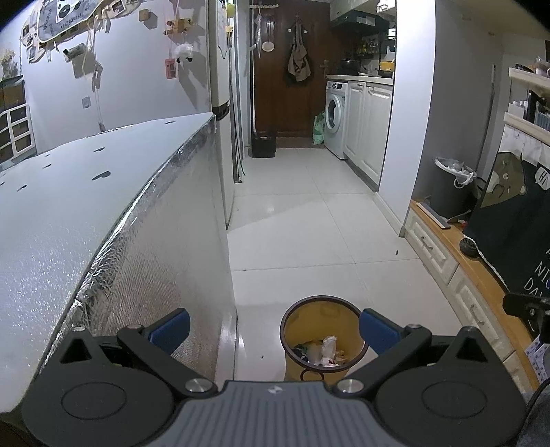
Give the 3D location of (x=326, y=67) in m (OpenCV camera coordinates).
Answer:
(0.641, -2.259, 2.520)

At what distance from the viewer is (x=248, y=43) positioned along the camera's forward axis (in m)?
2.102

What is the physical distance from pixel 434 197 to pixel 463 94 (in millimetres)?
603

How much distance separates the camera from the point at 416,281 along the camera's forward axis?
3.740ft

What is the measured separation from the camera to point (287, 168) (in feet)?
7.484

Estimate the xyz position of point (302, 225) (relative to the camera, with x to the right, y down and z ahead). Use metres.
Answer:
(0.168, -0.157, 1.530)

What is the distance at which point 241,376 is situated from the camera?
0.801 metres

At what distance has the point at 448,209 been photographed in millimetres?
1098

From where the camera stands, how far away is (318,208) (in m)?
1.696

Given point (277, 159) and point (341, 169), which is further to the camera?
point (277, 159)

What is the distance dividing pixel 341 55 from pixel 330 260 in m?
2.769

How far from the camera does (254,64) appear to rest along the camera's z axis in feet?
7.913

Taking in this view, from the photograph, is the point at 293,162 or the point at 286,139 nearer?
the point at 293,162

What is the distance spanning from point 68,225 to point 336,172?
2312 mm

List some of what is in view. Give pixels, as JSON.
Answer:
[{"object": "trash bin", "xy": [323, 338]}]

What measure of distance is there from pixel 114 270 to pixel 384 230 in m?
1.556

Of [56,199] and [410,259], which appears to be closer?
[56,199]

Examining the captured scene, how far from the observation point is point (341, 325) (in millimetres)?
769
